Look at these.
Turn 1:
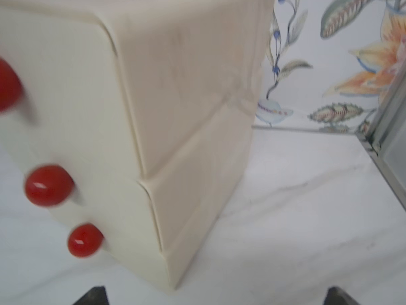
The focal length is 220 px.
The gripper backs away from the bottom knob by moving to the right.
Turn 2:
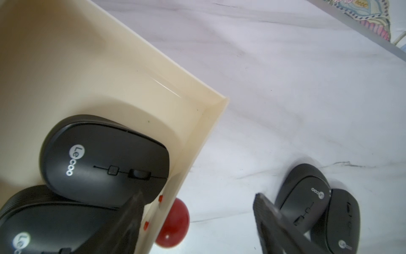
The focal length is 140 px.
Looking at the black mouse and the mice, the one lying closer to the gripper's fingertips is the black mouse.
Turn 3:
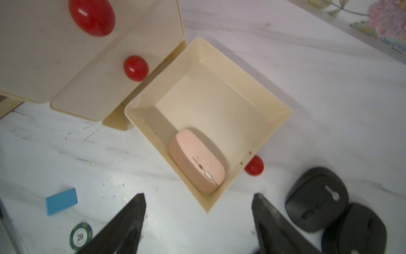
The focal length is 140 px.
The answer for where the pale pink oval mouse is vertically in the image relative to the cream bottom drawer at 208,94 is down.
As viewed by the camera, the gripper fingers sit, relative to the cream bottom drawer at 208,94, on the left.
